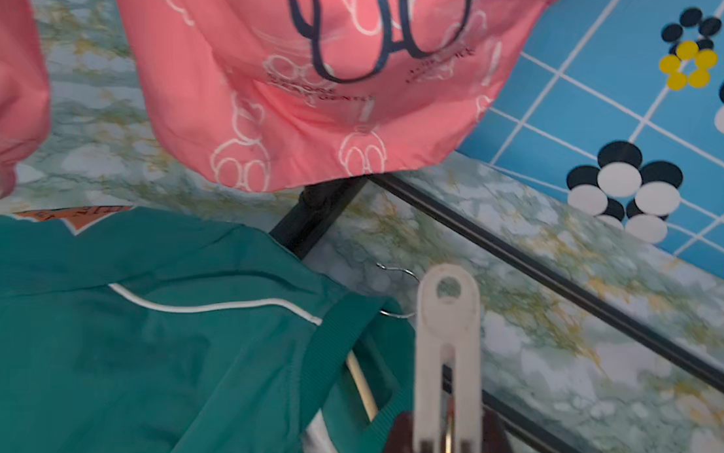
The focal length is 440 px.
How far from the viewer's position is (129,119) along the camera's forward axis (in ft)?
1.840

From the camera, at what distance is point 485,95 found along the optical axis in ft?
1.107

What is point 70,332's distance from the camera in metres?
0.270

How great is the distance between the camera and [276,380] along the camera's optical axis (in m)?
0.287

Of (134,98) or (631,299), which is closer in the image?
(631,299)

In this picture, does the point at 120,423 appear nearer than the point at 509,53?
Yes

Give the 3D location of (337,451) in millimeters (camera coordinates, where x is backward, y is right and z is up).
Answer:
(-286, -12, -127)

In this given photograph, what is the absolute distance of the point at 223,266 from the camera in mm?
327

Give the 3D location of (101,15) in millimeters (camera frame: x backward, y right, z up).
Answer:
(-654, -354, 278)

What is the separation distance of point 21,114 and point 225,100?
9.4cm

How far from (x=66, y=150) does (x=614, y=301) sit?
65.7 centimetres

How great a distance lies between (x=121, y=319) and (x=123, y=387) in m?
0.037

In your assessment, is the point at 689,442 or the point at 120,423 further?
the point at 689,442

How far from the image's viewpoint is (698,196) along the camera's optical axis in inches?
19.75

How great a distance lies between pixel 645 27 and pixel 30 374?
550 millimetres

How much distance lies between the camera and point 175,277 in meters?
0.311

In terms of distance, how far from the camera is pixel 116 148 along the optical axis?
1.753 feet

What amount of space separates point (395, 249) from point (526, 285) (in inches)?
6.55

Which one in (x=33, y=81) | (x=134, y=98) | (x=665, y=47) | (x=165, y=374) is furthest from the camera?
(x=134, y=98)

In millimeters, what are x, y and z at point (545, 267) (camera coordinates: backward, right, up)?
(-498, 220, -44)

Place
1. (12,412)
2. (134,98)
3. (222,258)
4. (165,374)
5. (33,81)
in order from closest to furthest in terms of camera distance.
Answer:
(33,81) → (12,412) → (165,374) → (222,258) → (134,98)

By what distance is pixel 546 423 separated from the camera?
1.433 feet

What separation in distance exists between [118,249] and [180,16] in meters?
0.145
